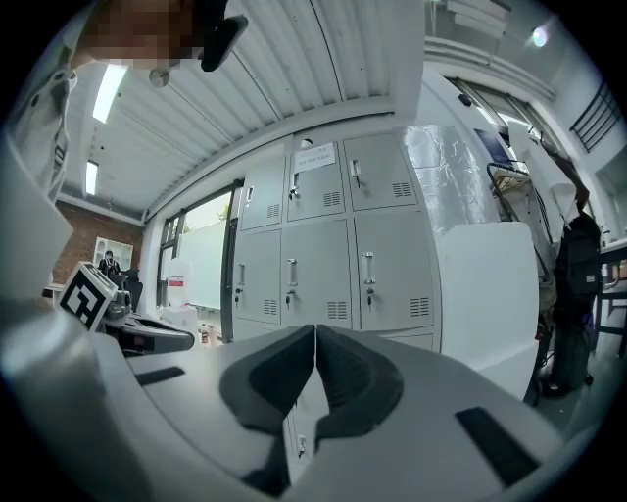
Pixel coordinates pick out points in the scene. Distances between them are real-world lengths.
how far between point 345,150 and point 232,224

167.0 cm

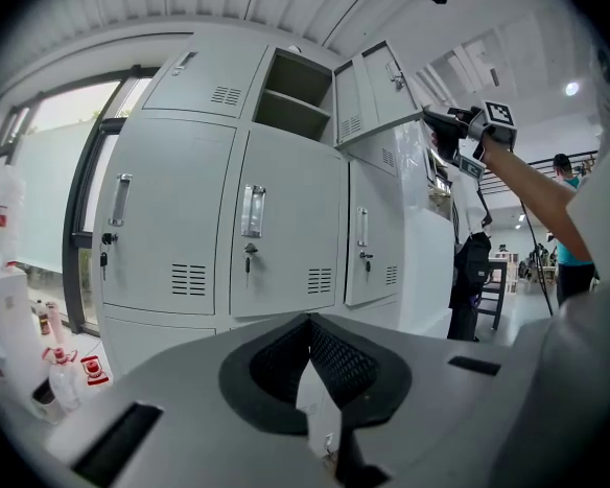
how far between point 321,296 and point 215,160

40.4 cm

